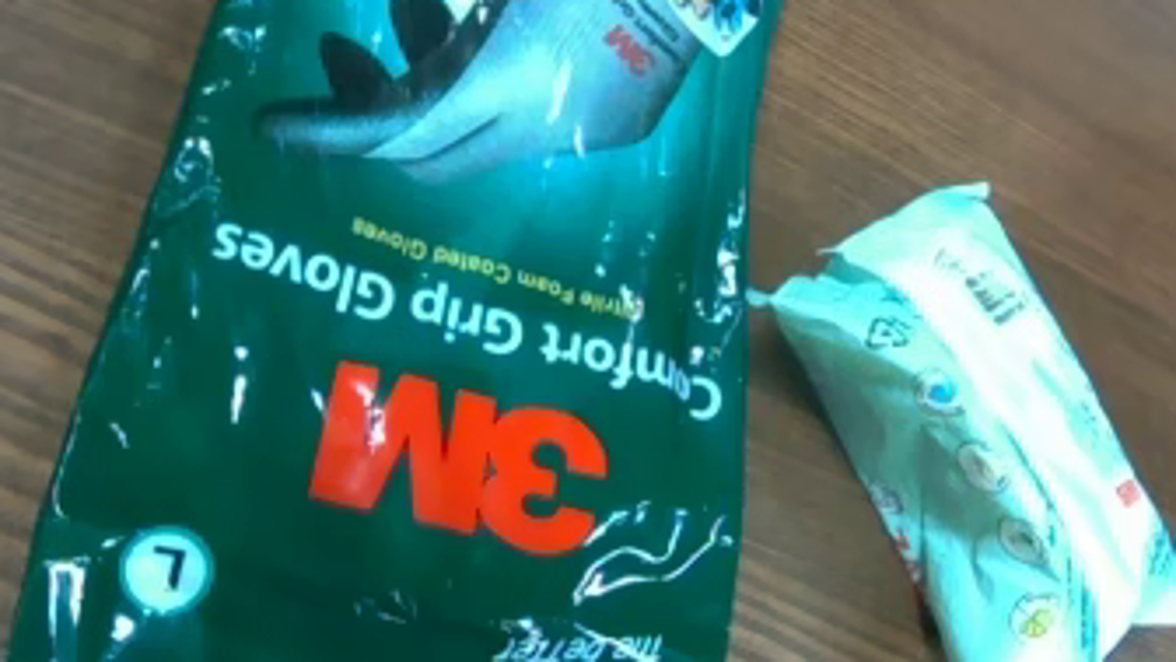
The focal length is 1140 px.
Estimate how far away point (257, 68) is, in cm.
23.2
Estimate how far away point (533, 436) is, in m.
0.23
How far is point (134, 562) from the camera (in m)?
0.20
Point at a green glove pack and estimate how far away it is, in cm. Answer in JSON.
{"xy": [369, 649], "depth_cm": 21.2}
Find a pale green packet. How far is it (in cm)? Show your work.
Location: (922, 327)
Edge pixels: (887, 524), (1103, 416)
Apparent span = √((1103 - 887)² + (524 - 416)²) = 241 px
True span ≈ 5.3 cm
Distance = focal length · true span / apparent span = 1140 · 5.3 / 241 = 25.1 cm
